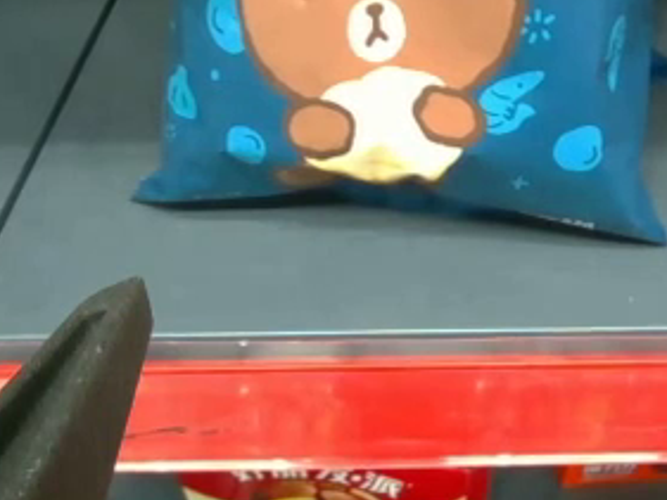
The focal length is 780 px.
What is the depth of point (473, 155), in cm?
26.6
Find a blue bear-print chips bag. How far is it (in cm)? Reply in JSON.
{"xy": [414, 39], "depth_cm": 24.4}
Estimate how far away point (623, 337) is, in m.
0.27
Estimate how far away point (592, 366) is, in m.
0.27
